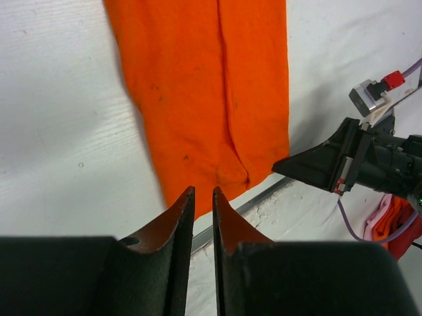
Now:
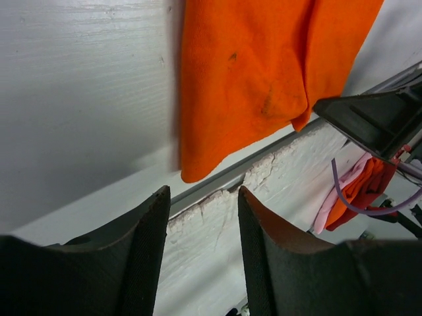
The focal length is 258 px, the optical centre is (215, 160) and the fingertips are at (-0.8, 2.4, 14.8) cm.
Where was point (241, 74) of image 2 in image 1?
[193, 165]
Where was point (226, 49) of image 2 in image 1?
[178, 156]
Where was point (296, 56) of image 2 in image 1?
[230, 147]
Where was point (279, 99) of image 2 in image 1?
[225, 173]
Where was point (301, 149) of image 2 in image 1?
[284, 198]
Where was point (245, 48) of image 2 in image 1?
[192, 152]
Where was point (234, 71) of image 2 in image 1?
[189, 165]
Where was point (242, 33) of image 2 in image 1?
[186, 146]
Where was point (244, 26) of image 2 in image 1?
[186, 143]
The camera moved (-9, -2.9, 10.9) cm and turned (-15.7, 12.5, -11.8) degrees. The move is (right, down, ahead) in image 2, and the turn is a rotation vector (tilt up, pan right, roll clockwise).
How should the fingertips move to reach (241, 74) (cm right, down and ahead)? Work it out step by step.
In image 1: (193, 165)
Lens distortion: small
Without the rotation = (193, 165) rotated by (15.7, -12.5, 11.8) degrees = (140, 80)
Shift in x = 140 - 241 = -101 px
Pixels from centre = 140 - 215 = -75 px
Depth = (focal length · move right - pixels from centre · move ahead) / shift = (258 · (-9) - (-75) · 10.9) / (-101) = (-2322 - (-817.5)) / (-101) = -1504.5 / (-101) = 14.9 cm
Right of the camera = (x - centre x) · depth / focal length = (241 - 215) · 14.9 / 258 = 1.5 cm
Down from the camera = (y - centre y) · depth / focal length = (74 - 160) · 14.9 / 258 = -5.0 cm
From the fingertips = (right, down, depth) - fingertips = (1.5, -5.0, 14.9) - (-0.8, 2.4, 14.8) = (2.3, -7.4, 0.1) cm
If I closed now, would that point be between the fingertips? no
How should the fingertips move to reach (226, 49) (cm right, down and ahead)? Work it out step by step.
In image 1: (178, 156)
Lens distortion: small
Without the rotation = (178, 156) rotated by (15.7, -12.5, 11.8) degrees = (124, 66)
Shift in x = 124 - 226 = -102 px
Pixels from centre = 124 - 215 = -91 px
Depth = (focal length · move right - pixels from centre · move ahead) / shift = (258 · (-9) - (-91) · 10.9) / (-102) = (-2322 - (-991.9)) / (-102) = -1330.1 / (-102) = 13.0 cm
Right of the camera = (x - centre x) · depth / focal length = (226 - 215) · 13.0 / 258 = 0.6 cm
Down from the camera = (y - centre y) · depth / focal length = (49 - 160) · 13.0 / 258 = -5.6 cm
From the fingertips = (right, down, depth) - fingertips = (0.6, -5.6, 13.0) - (-0.8, 2.4, 14.8) = (1.4, -8.0, -1.8) cm
If I closed now, would that point be between the fingertips? no
